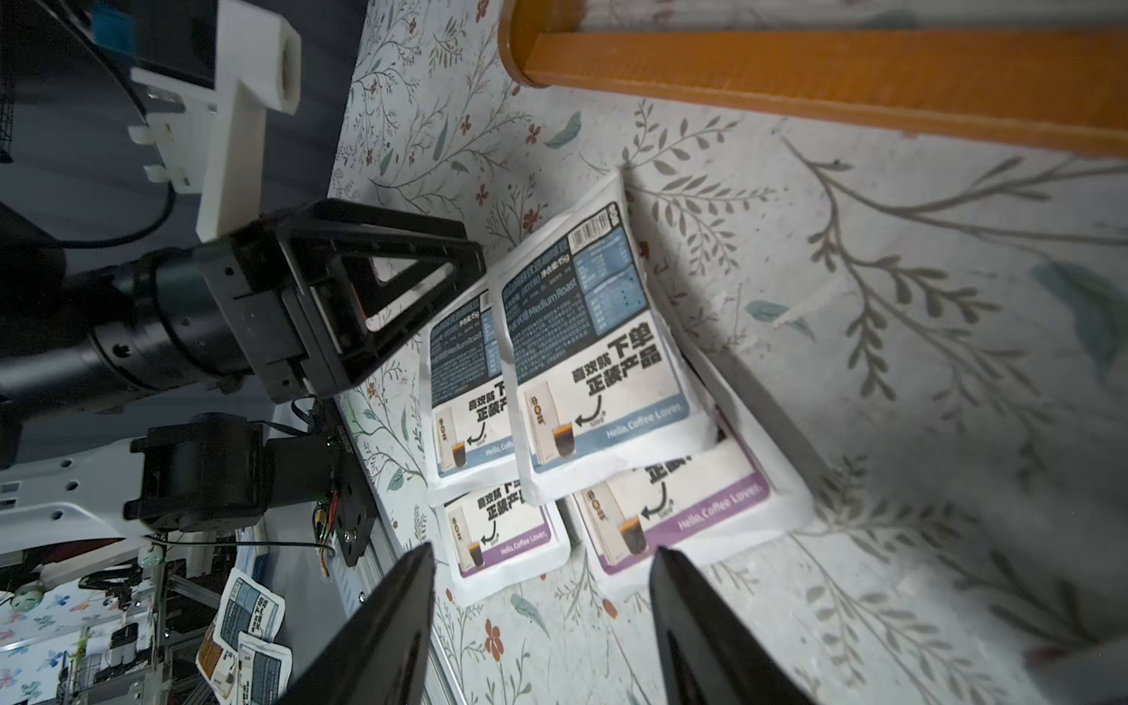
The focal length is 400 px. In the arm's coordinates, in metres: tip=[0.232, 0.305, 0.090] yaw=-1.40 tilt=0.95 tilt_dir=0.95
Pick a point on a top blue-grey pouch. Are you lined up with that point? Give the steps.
Top blue-grey pouch: pixel (595, 366)
Going straight down, the gripper lands at: (550, 571)
Gap right in the image ≈ -0.031 m, after correcting for the viewing angle (in raw pixels, the point is right of the landing spot)
Gap up in the image ≈ 0.053 m
Image right, in the arm's axes = (cos(yaw), sin(yaw)) = (cos(-1.40), sin(-1.40)) = (0.170, -0.985)
Image up, in the arm's axes = (-sin(yaw), cos(yaw)) = (0.985, 0.170)
Move = gap right × image right + gap up × image up = -0.031 × (0.170, -0.985) + 0.053 × (0.985, 0.170) = (0.047, 0.040) m
New position = tip + move = (0.232, 0.305) + (0.047, 0.040) = (0.279, 0.345) m
Distance to move = √(0.047² + 0.040²) = 0.062 m
Lined up (within 0.02 m)? 0.062 ≥ 0.02, so no
